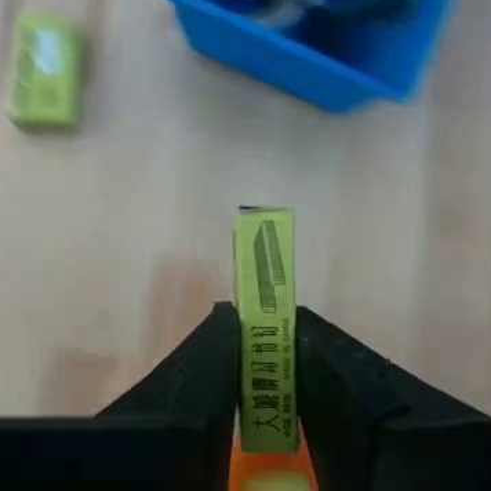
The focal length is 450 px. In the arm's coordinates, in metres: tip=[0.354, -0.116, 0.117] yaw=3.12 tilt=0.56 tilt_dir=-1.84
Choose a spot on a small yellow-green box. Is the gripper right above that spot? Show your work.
Small yellow-green box: pixel (264, 271)
Going straight down, the gripper lands at: (264, 324)
Offset right in the picture ~ -0.005 m
Offset up in the picture ~ 0.010 m
Picture right, in the arm's axes = (cos(yaw), sin(yaw)) = (cos(3.12), sin(3.12)) = (-1.000, 0.022)
Picture up, in the arm's axes = (-sin(yaw), cos(yaw)) = (-0.022, -1.000)
Move = offset right * picture right + offset up * picture up = -0.005 * (-1.000, 0.022) + 0.010 * (-0.022, -1.000) = (0.005, -0.010) m
Target = tip + move = (0.354, -0.116) + (0.005, -0.010) = (0.359, -0.126) m
Length of the move = sqrt(0.005**2 + (-0.010)**2) = 0.011 m
Lined up (within 0.02 m)? 0.011 < 0.02, so yes
